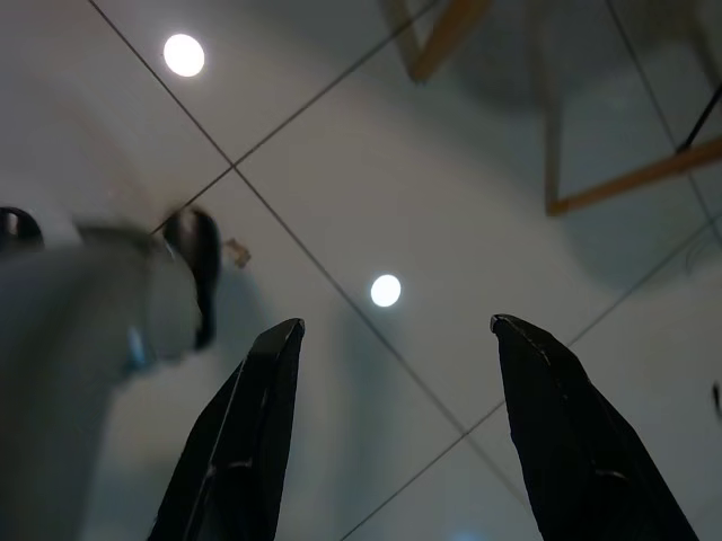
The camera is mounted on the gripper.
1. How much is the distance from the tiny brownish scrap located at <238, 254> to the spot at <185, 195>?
11 cm
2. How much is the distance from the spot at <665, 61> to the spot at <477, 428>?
79 cm
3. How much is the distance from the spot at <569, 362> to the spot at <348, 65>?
69 cm
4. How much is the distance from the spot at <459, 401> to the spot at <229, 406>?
78 cm
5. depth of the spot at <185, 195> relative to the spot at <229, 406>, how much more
59 cm
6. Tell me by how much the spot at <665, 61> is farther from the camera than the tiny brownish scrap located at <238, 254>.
21 cm
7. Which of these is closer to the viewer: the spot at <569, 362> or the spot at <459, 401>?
the spot at <569, 362>
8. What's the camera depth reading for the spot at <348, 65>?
70 cm
